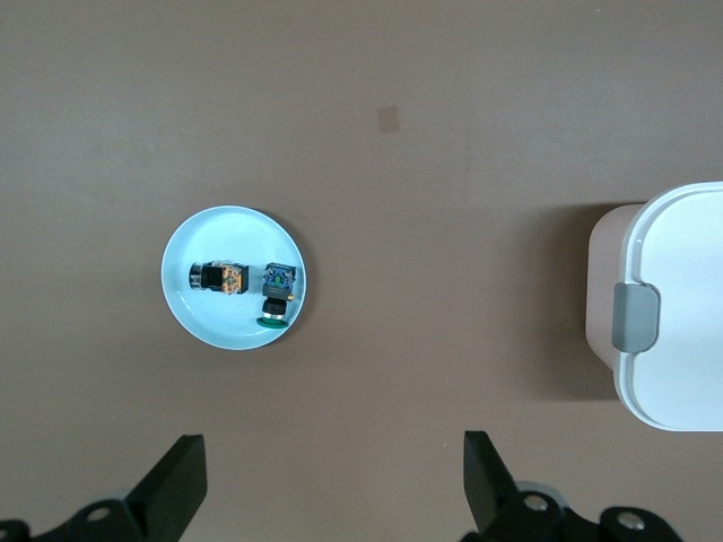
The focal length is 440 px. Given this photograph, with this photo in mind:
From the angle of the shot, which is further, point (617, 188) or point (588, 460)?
point (588, 460)

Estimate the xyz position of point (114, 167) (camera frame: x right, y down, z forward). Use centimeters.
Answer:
(-31.7, -13.7, 54.9)

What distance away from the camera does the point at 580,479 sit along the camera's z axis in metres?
0.589

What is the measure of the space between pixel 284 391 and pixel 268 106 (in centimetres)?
36.6

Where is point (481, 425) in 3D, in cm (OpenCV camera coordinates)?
(15.6, 20.0, 58.3)

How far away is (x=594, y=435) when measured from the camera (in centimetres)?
57.8

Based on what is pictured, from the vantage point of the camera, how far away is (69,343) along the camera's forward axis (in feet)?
1.946

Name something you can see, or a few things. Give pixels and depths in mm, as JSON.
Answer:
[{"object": "plate", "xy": [214, 324], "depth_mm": 573}]

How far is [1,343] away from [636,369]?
78.0 cm

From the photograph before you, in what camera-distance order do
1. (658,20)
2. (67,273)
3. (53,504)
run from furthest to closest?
(53,504), (67,273), (658,20)

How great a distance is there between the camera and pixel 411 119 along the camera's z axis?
522 millimetres

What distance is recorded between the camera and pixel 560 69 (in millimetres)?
505

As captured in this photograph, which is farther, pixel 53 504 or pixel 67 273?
pixel 53 504

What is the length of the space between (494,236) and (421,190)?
10.6 cm

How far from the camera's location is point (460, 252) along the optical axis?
547 millimetres

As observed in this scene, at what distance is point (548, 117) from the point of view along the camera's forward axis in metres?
0.514

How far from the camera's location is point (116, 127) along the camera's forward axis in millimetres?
541

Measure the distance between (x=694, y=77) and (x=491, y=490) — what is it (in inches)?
23.21
